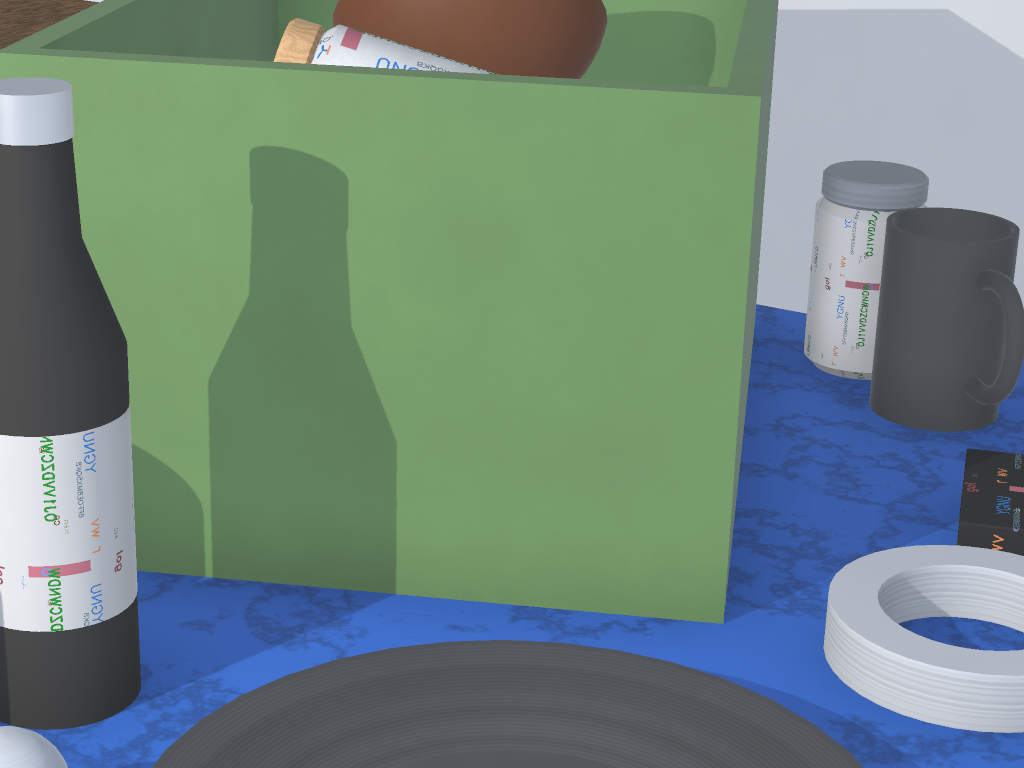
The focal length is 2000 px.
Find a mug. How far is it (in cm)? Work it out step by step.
Pixel: (947, 320)
Edges: (941, 431), (962, 209)
Apparent span = sqrt((962 - 941)**2 + (431 - 209)**2) = 223 px
True span ~ 12.1 cm
Depth = focal length * true span / apparent span = 2000 * 12.1 / 223 = 108.5 cm
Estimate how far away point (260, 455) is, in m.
0.831
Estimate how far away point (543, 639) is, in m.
0.809
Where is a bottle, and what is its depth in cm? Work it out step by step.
Pixel: (60, 439)
Edges: (70, 84), (70, 727)
Apparent span = 727 - 84 = 643 px
True span ~ 23.3 cm
Depth = focal length * true span / apparent span = 2000 * 23.3 / 643 = 72.5 cm
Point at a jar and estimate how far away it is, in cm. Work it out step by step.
Pixel: (853, 260)
Edges: (833, 374), (881, 161)
Apparent span = sqrt((881 - 833)**2 + (374 - 161)**2) = 218 px
True span ~ 12.0 cm
Depth = focal length * true span / apparent span = 2000 * 12.0 / 218 = 110.1 cm
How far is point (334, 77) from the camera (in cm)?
77.2
